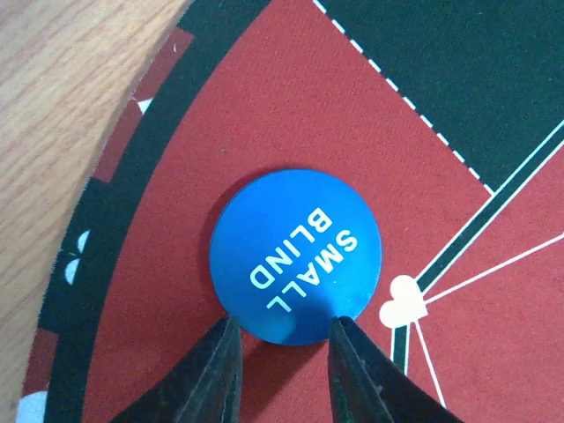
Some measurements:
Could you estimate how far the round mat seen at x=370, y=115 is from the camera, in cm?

10.0

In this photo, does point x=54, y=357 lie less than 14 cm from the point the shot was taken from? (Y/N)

Y.

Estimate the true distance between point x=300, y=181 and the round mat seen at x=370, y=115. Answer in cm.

2.9

